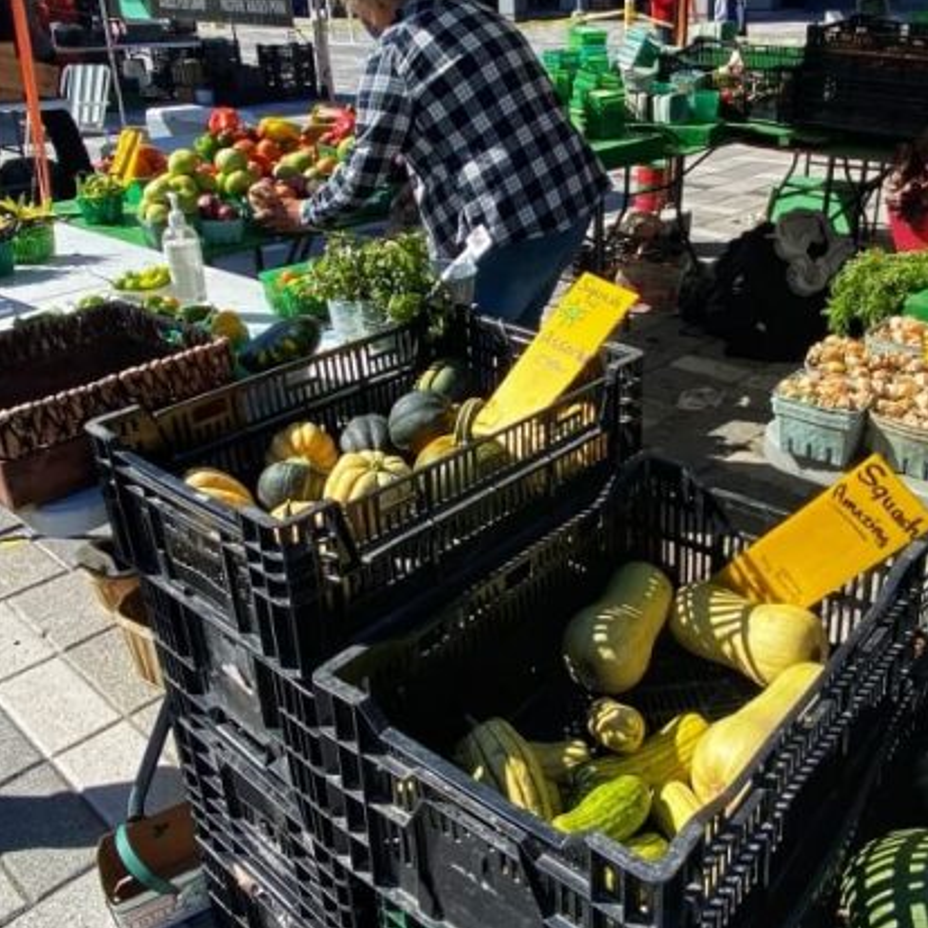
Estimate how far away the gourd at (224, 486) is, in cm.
185.9
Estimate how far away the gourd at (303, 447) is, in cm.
207.8
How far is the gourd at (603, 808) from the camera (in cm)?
147.4
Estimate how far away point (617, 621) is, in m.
1.83
